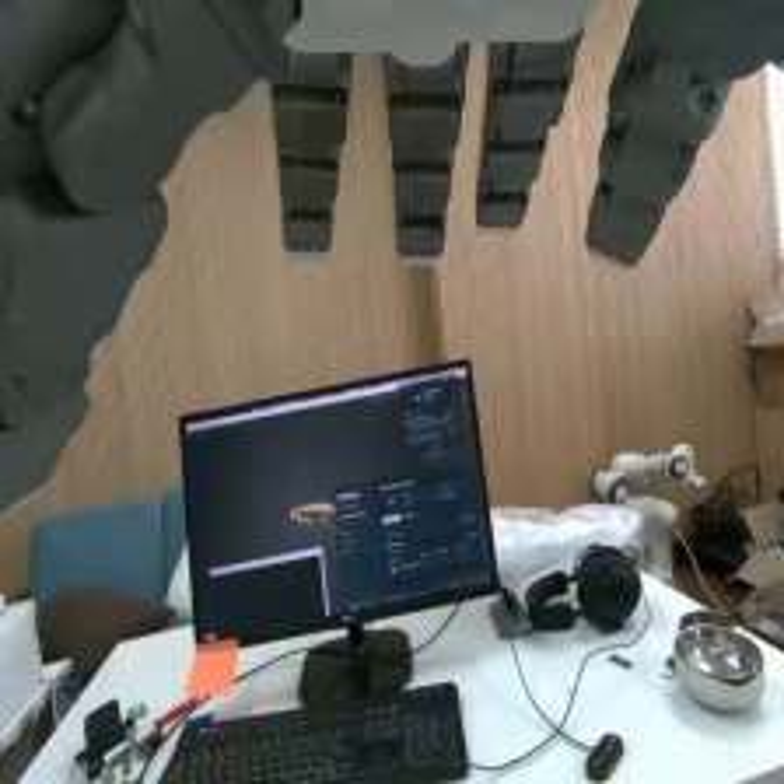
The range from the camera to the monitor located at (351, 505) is 0.877m.
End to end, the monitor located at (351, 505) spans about 0.534m.
